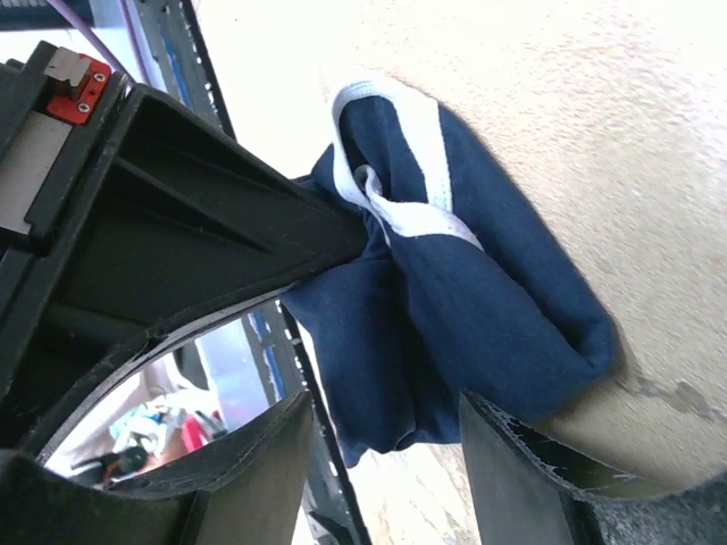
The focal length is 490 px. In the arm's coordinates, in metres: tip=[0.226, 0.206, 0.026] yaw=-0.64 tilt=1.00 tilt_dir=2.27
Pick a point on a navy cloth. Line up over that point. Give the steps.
Navy cloth: at (437, 318)
Going straight down, the gripper lands at: (388, 398)
Error right in the picture ~ 0.005 m
Error up in the picture ~ 0.028 m
Picture right, in the arm's axes = (cos(yaw), sin(yaw)) = (cos(-0.64), sin(-0.64)) = (0.802, -0.597)
Picture up, in the arm's axes = (-sin(yaw), cos(yaw)) = (0.597, 0.802)
Move = error right * picture right + error up * picture up = 0.005 * (0.802, -0.597) + 0.028 * (0.597, 0.802) = (0.021, 0.019) m
Target = tip + move = (0.226, 0.206) + (0.021, 0.019) = (0.247, 0.225) m
Length of the move = sqrt(0.021**2 + 0.019**2) = 0.028 m
Lined up already (within 0.02 m)? 0.028 >= 0.02, so no
